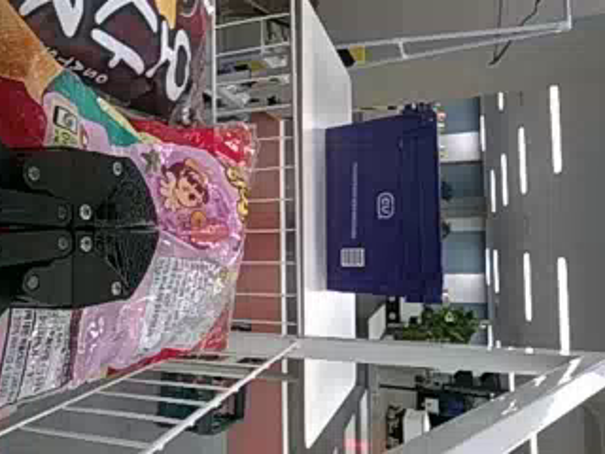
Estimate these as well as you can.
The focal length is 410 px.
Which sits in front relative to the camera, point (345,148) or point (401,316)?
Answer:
point (345,148)
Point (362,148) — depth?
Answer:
1.20 metres
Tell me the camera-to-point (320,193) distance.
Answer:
1.21 metres
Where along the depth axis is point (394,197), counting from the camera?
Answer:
1.15 metres
